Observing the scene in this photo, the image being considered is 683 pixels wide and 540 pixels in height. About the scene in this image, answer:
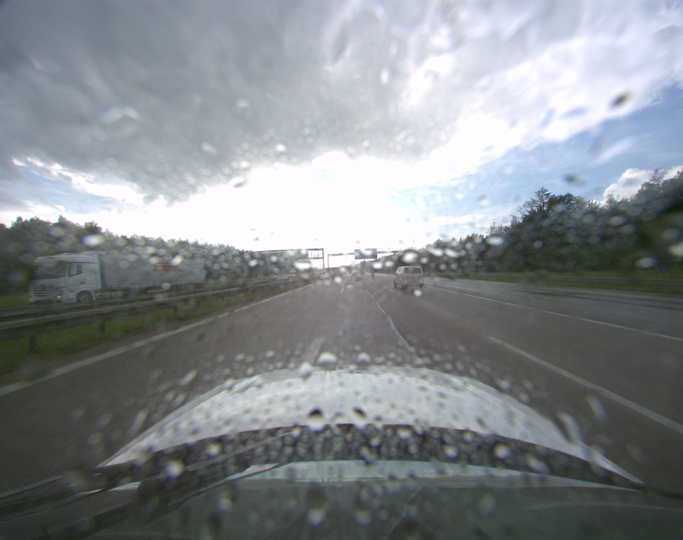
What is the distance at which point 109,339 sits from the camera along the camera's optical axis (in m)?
5.85

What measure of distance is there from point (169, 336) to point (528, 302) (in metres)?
13.1

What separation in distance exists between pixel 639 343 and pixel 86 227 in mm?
73615

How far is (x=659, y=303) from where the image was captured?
15414mm

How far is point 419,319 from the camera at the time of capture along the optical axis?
25.1 feet

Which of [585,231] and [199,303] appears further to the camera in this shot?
[585,231]

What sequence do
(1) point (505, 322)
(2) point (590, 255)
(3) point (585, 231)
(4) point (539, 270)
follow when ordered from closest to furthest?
(1) point (505, 322)
(2) point (590, 255)
(4) point (539, 270)
(3) point (585, 231)

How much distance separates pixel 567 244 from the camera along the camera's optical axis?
125 ft

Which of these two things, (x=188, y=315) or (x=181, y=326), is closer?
(x=181, y=326)

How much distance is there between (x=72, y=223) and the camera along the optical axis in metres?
46.1

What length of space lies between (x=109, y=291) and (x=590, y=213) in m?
63.9

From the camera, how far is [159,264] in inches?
997

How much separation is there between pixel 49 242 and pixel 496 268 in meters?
85.7

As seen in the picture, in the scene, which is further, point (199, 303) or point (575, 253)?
point (575, 253)

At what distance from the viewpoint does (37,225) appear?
40.2m

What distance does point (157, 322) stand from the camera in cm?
755

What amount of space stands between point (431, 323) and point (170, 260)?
2947cm

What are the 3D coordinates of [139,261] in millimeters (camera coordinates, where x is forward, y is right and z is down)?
(23378, -18901, -583)

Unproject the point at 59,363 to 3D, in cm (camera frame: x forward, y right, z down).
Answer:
(448, -503, 164)

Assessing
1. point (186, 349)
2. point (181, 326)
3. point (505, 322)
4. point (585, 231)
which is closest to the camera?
point (186, 349)

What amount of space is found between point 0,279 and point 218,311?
5816 cm

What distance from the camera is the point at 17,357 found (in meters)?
4.50

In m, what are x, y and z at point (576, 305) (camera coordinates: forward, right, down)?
(9.70, 8.73, 1.39)
